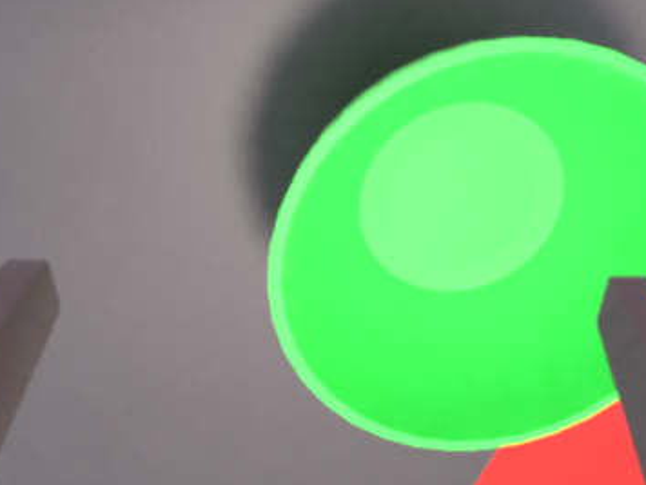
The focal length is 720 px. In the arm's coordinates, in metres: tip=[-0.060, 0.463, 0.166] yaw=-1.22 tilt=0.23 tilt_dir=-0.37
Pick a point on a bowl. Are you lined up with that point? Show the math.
Bowl: pixel (489, 238)
Where the gripper would land: (286, 70)
Gap right in the picture ~ 0.061 m
Gap up in the picture ~ -0.053 m
Picture right, in the arm's axes = (cos(yaw), sin(yaw)) = (cos(-1.22), sin(-1.22)) = (0.344, -0.939)
Picture up, in the arm's axes = (-sin(yaw), cos(yaw)) = (0.939, 0.344)
Move = gap right * picture right + gap up * picture up = 0.061 * (0.344, -0.939) + (-0.053) * (0.939, 0.344) = (-0.029, -0.076) m
New position = tip + move = (-0.060, 0.463) + (-0.029, -0.076) = (-0.089, 0.387) m
Length of the move = sqrt((-0.029)**2 + (-0.076)**2) = 0.081 m
Lined up (within 0.02 m)? 0.081 >= 0.02, so no
